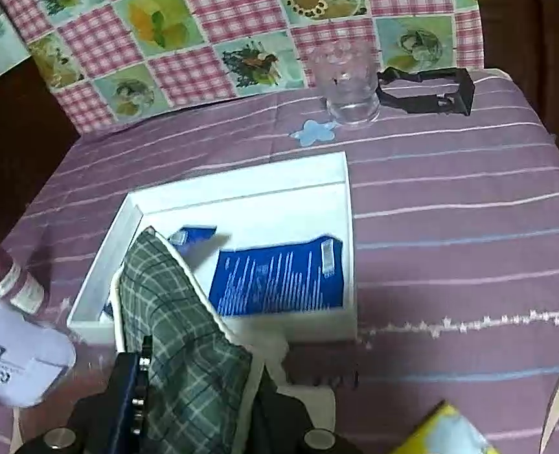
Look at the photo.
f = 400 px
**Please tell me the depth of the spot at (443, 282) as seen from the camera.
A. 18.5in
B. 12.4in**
B.

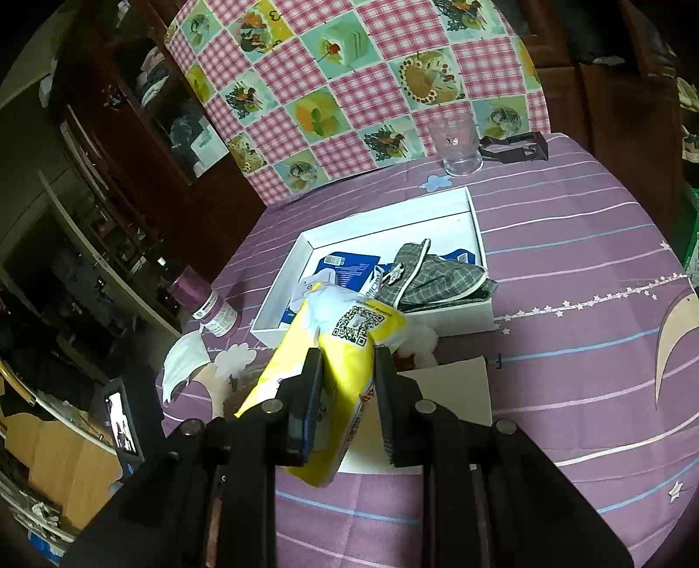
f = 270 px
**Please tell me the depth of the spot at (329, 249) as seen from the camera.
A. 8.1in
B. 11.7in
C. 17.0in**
C.

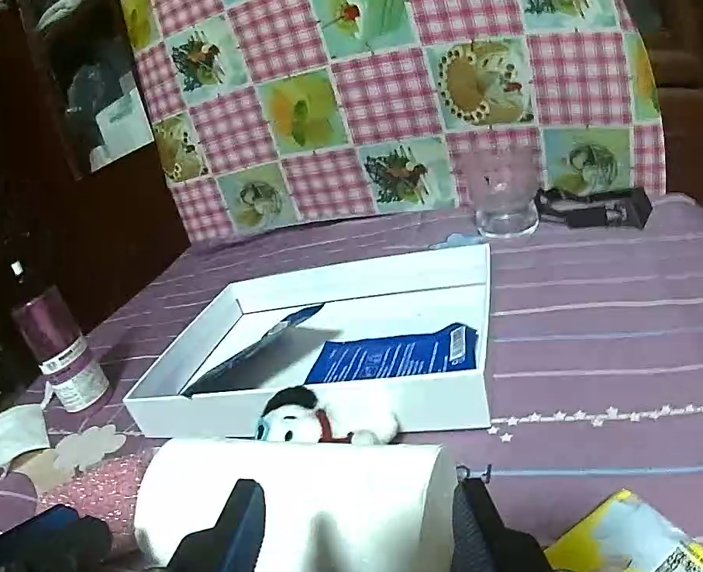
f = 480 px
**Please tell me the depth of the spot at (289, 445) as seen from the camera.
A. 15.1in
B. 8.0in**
B.

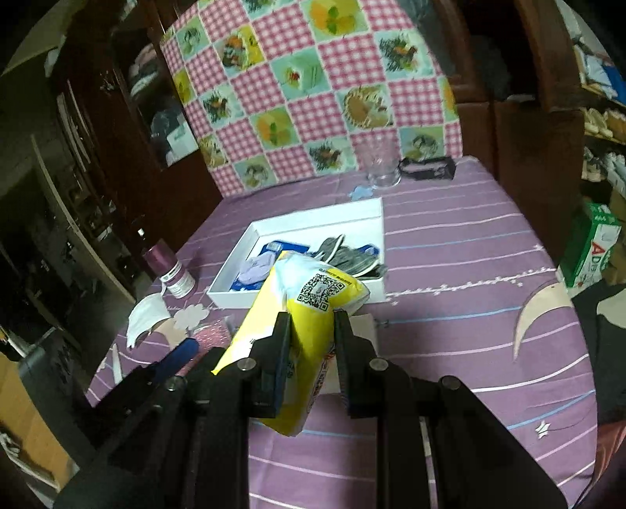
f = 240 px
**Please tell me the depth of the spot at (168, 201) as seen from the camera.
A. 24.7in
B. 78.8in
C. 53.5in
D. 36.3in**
D.

